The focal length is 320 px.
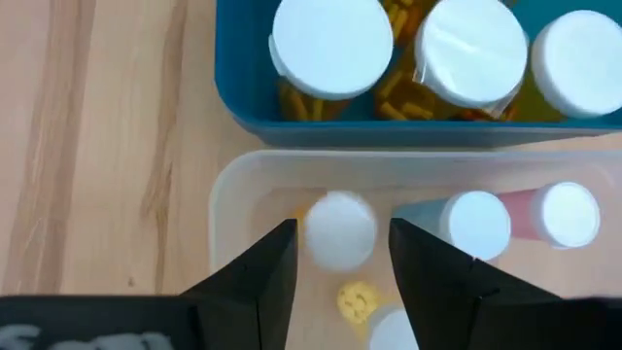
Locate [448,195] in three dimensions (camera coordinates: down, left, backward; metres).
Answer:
(0.012, -0.080, -0.184)

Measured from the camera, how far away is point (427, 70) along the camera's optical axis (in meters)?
0.118

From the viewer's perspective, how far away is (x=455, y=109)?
0.419 ft

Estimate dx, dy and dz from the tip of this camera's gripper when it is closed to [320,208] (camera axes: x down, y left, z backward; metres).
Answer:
(-0.007, 0.008, -0.001)

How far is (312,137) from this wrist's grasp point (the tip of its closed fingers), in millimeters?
39

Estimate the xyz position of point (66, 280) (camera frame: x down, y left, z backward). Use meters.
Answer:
(0.051, 0.120, -0.152)

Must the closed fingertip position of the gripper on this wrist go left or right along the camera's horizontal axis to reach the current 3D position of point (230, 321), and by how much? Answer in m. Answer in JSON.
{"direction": "left", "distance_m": 0.022}

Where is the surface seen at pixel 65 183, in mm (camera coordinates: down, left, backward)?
(4, 124, -156)

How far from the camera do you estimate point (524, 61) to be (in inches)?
4.82

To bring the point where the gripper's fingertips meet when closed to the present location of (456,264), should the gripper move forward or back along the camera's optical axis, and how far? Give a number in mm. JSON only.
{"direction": "back", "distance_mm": 39}

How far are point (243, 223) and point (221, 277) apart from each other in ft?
0.336

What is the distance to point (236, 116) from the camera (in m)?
0.106

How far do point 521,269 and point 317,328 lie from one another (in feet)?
0.414

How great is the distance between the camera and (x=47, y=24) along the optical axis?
164 millimetres

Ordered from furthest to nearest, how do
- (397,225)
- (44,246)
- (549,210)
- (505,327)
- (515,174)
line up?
1. (515,174)
2. (44,246)
3. (549,210)
4. (397,225)
5. (505,327)

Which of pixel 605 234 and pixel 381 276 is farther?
pixel 605 234

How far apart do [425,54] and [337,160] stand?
0.244ft

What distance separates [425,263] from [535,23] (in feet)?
0.575

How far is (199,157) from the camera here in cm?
16.7

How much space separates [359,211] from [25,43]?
0.191 m

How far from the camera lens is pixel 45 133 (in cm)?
15.8

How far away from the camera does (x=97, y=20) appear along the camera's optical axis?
16.8 centimetres

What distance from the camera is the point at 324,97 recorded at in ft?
0.374

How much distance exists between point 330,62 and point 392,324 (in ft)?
0.310

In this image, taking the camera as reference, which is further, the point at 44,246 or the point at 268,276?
the point at 44,246

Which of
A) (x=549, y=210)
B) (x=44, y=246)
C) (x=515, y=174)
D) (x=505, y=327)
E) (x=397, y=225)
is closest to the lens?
(x=505, y=327)

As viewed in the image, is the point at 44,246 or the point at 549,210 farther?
the point at 44,246
